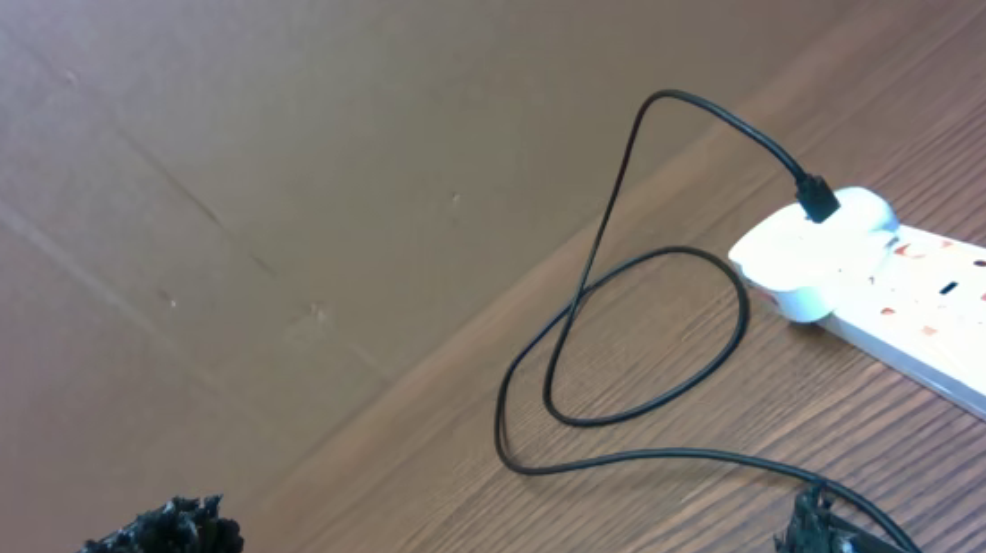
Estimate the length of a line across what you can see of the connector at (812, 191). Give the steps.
Actual size ≈ 2.3 cm
Edges: (804, 177), (828, 217)
Size in the image = √((828 − 804)² + (217 − 177)²) = 47 px
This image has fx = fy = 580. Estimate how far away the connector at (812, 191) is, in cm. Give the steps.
Distance = focal length × actual size / size in the image = 580 × 2.3 / 47 = 28.4 cm
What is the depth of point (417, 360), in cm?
66.2
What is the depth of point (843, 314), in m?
0.278
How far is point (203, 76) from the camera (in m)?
0.528
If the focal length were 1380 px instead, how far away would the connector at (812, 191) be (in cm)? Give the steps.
Distance = focal length × actual size / size in the image = 1380 × 2.3 / 47 = 67.5 cm
